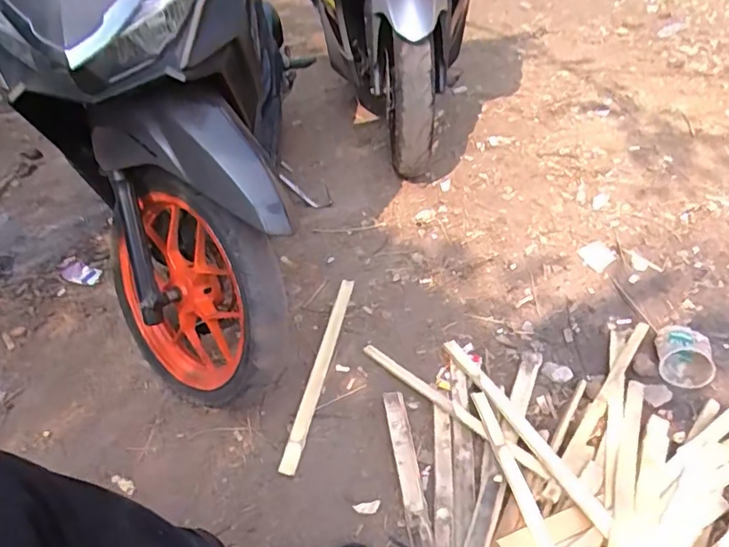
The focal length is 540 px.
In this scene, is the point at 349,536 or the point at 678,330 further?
the point at 678,330

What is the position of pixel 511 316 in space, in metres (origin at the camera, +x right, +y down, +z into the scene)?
(0.344, 0.101, 1.255)

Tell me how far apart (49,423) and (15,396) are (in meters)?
0.142

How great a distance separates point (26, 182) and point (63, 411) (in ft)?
4.302

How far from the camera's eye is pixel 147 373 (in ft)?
3.903

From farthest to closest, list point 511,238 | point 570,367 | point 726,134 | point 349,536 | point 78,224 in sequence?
point 726,134 > point 78,224 > point 511,238 > point 570,367 > point 349,536

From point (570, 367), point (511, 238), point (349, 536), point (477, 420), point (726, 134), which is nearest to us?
point (349, 536)

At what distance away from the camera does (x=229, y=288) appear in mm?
1087

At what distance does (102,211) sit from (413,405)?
1390mm

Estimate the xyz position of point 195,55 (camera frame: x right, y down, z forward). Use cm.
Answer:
(-34.4, -44.4, 109.5)

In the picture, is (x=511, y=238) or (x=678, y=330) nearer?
(x=678, y=330)

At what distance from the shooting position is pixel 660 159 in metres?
1.849

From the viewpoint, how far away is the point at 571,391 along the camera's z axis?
3.429ft

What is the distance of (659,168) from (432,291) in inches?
40.25

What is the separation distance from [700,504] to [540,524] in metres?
0.261

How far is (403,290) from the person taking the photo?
135.6cm

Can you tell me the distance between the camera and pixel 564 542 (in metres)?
0.774

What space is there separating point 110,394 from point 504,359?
2.785ft

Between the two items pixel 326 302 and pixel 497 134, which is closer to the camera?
pixel 326 302

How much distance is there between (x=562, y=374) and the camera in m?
1.078

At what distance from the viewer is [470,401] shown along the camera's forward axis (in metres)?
1.018

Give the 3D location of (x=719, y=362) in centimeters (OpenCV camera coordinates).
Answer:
(73.5, 18.3, 110.2)

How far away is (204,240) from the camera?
105.0cm
